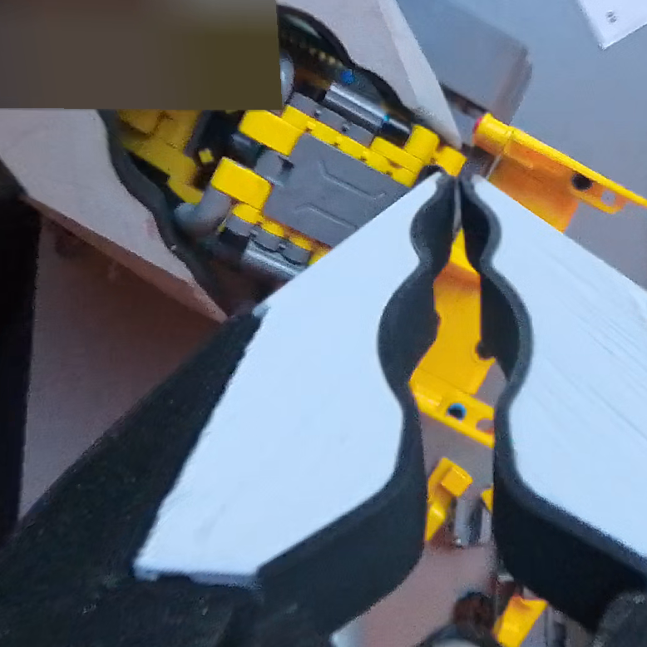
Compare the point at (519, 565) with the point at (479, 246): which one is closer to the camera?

the point at (519, 565)

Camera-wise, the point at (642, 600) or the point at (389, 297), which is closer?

the point at (642, 600)

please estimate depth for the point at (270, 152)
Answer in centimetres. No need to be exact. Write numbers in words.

eighteen centimetres

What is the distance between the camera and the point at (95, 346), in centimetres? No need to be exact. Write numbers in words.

twenty-nine centimetres

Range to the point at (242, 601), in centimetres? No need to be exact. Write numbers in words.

seven centimetres

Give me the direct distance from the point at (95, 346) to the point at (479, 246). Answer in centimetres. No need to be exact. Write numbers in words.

twenty centimetres

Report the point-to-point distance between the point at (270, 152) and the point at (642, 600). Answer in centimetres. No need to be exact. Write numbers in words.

fourteen centimetres

